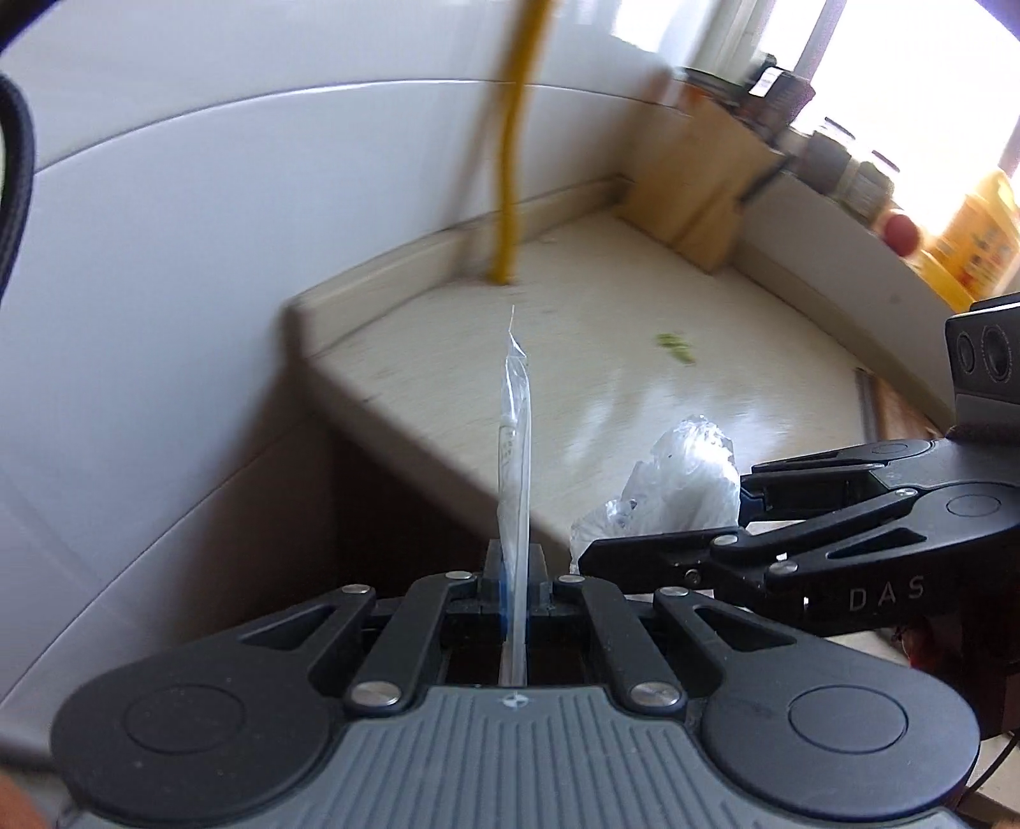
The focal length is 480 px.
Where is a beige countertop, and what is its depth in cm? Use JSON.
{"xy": [606, 358], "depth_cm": 36.0}
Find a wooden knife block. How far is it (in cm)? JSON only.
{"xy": [695, 179], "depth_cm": 49.0}
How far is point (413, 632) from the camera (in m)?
0.073
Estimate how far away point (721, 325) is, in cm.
45.7
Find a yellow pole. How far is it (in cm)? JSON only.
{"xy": [510, 160], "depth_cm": 32.4}
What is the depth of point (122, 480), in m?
0.201
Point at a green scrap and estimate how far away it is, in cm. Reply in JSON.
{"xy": [676, 346], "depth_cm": 40.1}
